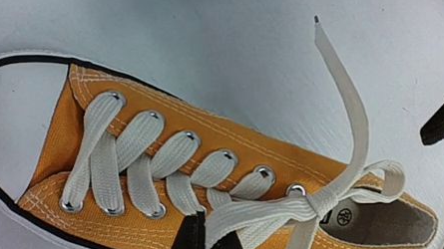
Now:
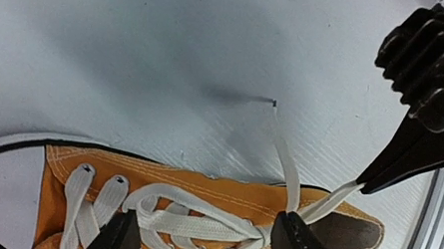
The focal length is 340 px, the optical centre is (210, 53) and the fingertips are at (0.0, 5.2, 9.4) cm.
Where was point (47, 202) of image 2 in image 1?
[59, 129]
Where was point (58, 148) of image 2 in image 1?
[84, 70]
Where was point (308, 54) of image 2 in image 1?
[359, 32]
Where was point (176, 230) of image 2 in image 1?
[215, 188]
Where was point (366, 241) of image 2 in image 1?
[416, 236]
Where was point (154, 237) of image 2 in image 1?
[187, 194]
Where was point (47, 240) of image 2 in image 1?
[49, 179]
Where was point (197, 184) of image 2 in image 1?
[244, 137]
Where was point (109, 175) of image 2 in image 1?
[141, 108]
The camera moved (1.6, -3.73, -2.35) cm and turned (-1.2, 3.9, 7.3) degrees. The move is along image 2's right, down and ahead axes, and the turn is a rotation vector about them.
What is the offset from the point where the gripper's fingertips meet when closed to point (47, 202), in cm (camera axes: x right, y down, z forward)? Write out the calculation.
Match in image 1: (59, 129)
Lens distortion: too large to triangulate
Depth ~ 14.0 cm
Right of the camera ~ -7.8 cm
Down from the camera ~ 7.2 cm
From the fingertips = (right, down, depth) - fingertips = (-7.8, 7.2, 14.0) - (0.0, 5.2, 9.4) = (-7.8, 2.0, 4.6) cm
Between the fingers? no
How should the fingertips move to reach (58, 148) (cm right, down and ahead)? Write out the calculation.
Match in image 1: (84, 70)
Lens distortion: too large to triangulate
Depth ~ 15.7 cm
Right of the camera ~ -7.7 cm
Down from the camera ~ 4.8 cm
From the fingertips = (right, down, depth) - fingertips = (-7.7, 4.8, 15.7) - (0.0, 5.2, 9.4) = (-7.7, -0.4, 6.3) cm
Between the fingers? no
